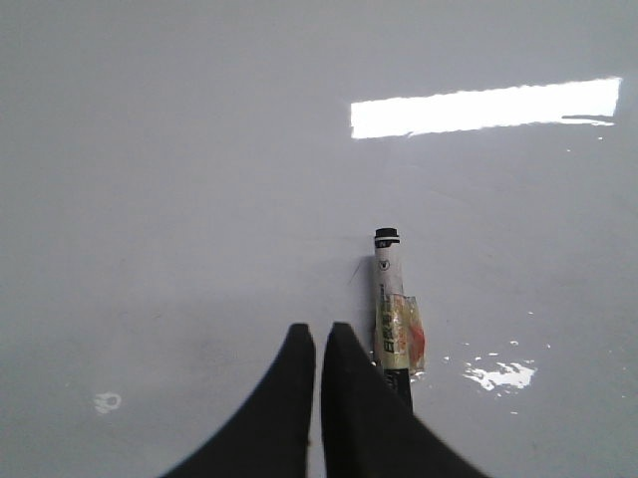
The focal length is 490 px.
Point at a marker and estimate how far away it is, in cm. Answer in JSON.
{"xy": [391, 329], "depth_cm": 28.0}
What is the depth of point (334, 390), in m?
0.089
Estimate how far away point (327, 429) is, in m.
0.101
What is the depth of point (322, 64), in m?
0.354
